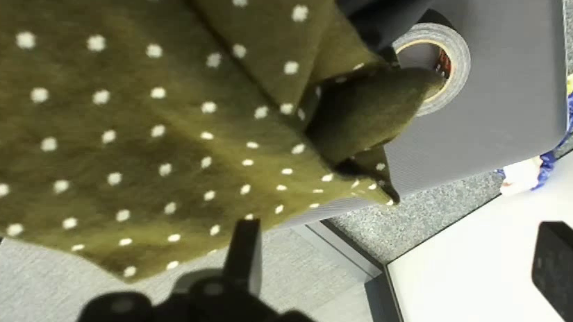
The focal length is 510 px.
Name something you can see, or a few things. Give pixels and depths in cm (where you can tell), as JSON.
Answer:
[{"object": "dotted cloth", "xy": [64, 88]}, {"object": "tape roll", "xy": [459, 64], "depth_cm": 58.0}]

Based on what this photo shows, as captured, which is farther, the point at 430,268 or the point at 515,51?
the point at 430,268

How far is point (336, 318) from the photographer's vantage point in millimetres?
2242

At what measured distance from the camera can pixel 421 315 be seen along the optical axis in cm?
188.6

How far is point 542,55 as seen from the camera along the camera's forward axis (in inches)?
24.60

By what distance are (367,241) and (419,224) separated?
0.219 m

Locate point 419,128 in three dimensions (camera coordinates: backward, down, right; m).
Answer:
(-0.681, -0.044, 0.179)

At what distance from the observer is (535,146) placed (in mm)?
704

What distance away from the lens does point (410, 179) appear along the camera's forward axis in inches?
28.91

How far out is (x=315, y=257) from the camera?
2.097 metres

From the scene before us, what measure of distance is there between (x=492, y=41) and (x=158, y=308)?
0.597 metres

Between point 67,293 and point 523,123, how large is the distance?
195.5cm

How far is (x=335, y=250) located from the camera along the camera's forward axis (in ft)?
6.810

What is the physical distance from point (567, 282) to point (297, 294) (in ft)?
7.128

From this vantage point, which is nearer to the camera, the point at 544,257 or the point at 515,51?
the point at 544,257

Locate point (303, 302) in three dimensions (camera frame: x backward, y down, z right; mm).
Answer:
(-2275, 634, 78)

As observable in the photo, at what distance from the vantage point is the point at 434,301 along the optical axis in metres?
1.864
